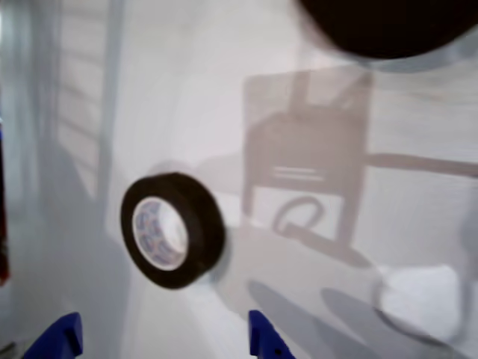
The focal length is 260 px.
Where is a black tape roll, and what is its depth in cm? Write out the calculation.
Pixel: (157, 201)
Edge pixels: (155, 176), (190, 282)
Apparent size = √((190 − 155)² + (282 − 176)²) = 112 px
Real size ≈ 6.5 cm
Distance from the camera = focal length × real size / apparent size = 260 × 6.5 / 112 = 15.1 cm
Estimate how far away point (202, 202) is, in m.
0.147
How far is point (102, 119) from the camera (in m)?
0.203
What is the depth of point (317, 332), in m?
0.134
